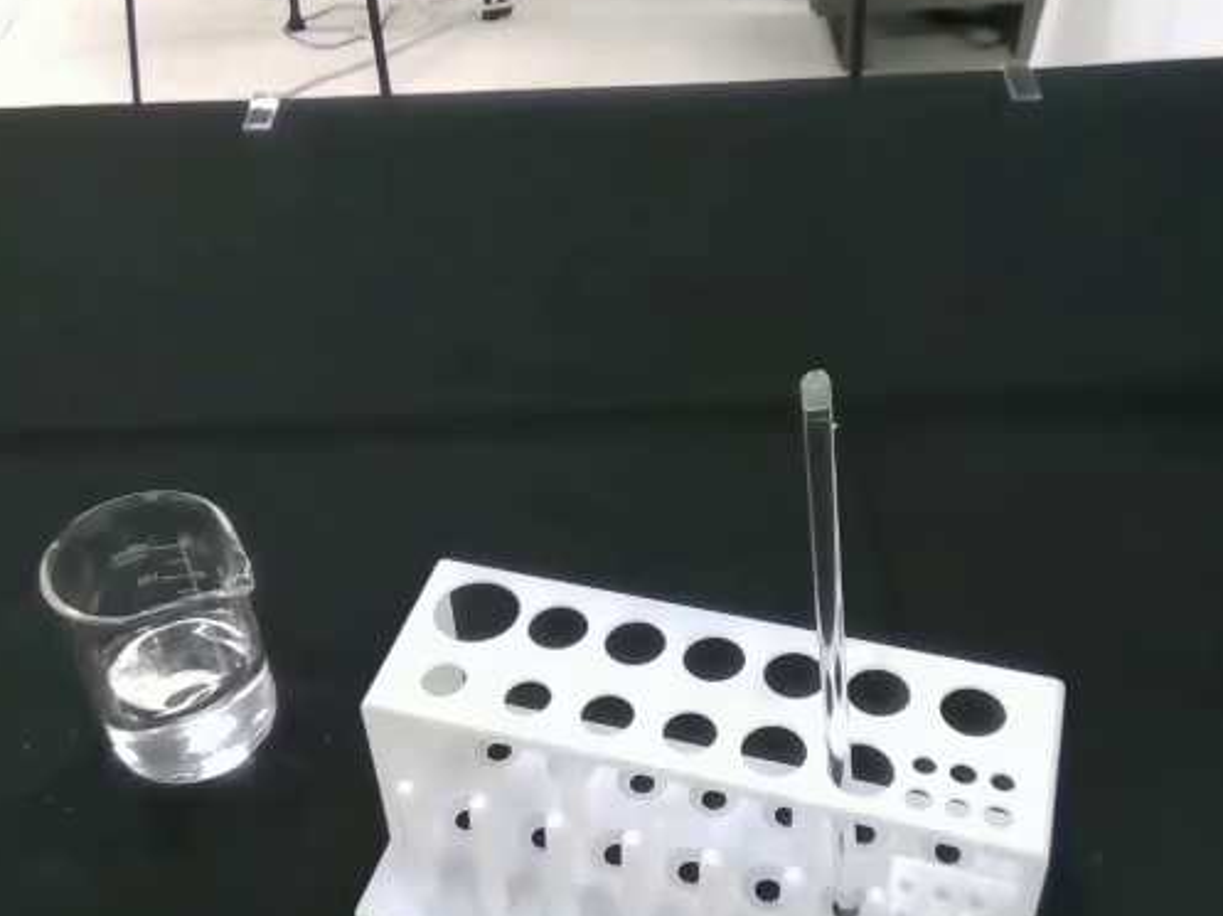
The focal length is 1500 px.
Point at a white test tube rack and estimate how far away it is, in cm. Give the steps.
Location: (586, 840)
Edges: (373, 747), (1042, 878)
Apparent size = sqrt((1042 - 373)^2 + (878 - 747)^2) = 682 px
Real size ≈ 22.5 cm
Depth = focal length * real size / apparent size = 1500 * 22.5 / 682 = 49.5 cm
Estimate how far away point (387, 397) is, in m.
0.764
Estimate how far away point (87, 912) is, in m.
0.549
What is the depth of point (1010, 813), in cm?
46.8
